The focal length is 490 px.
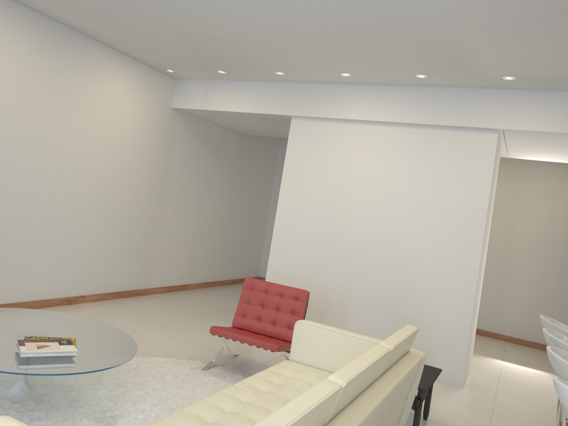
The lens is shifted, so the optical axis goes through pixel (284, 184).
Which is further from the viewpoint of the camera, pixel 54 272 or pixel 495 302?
pixel 495 302

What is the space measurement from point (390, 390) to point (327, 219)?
354 centimetres

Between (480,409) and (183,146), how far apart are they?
17.1 feet

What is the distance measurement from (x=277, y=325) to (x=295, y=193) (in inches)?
77.4

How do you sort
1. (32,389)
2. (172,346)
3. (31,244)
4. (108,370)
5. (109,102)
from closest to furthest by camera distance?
(32,389)
(108,370)
(172,346)
(31,244)
(109,102)

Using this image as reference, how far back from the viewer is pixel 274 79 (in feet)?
20.8

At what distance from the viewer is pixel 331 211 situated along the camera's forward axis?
600cm

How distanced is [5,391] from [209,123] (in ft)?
17.3

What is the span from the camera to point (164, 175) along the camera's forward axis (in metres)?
7.22

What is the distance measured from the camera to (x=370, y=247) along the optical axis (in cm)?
574

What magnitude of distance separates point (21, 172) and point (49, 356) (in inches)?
109

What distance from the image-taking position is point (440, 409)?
4.45 m

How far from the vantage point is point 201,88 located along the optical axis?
22.9 feet

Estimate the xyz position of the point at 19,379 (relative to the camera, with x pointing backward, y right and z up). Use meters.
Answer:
(-3.42, -1.85, -1.36)

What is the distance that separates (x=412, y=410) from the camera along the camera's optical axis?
14.1ft

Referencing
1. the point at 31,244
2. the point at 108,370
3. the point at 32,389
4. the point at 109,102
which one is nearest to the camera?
the point at 32,389

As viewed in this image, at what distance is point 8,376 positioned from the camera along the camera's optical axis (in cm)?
364

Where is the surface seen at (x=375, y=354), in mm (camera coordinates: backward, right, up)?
(-2447, 458, -851)

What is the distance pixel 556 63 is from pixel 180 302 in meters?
5.52

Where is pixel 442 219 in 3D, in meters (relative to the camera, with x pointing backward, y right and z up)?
(-5.42, 1.75, -0.40)

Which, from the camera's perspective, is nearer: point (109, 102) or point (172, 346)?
point (172, 346)

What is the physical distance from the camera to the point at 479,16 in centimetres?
363

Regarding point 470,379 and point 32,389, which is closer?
point 32,389
